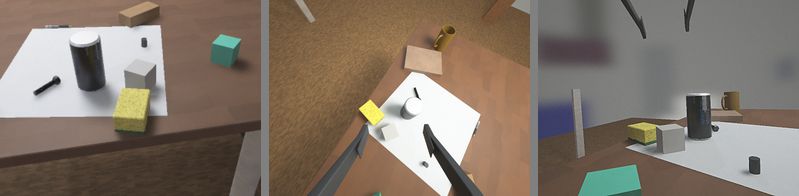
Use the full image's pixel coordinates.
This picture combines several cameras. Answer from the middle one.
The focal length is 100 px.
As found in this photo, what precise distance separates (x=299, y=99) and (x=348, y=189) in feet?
4.722

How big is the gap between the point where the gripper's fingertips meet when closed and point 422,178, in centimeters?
33.8

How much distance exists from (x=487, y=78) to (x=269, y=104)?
2.172 meters

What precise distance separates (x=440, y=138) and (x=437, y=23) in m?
2.518

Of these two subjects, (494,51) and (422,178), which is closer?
(422,178)

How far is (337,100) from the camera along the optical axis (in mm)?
1274

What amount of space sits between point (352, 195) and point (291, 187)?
1.212 m

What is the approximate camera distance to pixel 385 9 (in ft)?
6.653

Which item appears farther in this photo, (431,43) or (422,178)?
(431,43)

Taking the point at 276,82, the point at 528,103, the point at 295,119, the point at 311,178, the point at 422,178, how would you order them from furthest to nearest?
the point at 276,82 → the point at 295,119 → the point at 311,178 → the point at 528,103 → the point at 422,178

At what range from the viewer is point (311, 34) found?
1.582 meters

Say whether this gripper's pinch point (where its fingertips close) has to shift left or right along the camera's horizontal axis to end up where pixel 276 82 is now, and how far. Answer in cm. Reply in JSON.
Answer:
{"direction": "left", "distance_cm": 160.2}

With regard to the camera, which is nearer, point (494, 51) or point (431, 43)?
point (431, 43)

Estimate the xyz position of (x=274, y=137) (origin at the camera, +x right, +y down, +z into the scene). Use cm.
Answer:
(-137.6, 42.7, 105.7)

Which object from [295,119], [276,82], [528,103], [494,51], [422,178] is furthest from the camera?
[494,51]

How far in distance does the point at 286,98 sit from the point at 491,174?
1.982 metres

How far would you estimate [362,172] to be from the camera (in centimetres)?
34.7

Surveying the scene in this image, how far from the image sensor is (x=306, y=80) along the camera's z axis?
1311 mm

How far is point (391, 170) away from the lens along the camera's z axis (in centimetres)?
35.9

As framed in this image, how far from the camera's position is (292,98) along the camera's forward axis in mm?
1215

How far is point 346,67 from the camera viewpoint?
4.771 feet

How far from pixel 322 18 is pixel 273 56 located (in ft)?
3.287

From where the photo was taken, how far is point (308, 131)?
111.5 cm

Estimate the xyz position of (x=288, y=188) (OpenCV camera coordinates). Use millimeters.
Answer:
(-1082, 872, 934)

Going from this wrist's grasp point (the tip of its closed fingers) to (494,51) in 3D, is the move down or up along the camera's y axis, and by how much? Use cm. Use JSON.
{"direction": "up", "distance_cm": 102.5}

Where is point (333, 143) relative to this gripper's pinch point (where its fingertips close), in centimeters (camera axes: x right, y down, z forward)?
(-74.9, 47.6, 94.6)

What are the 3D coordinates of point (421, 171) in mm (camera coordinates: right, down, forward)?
(85, 280, 370)
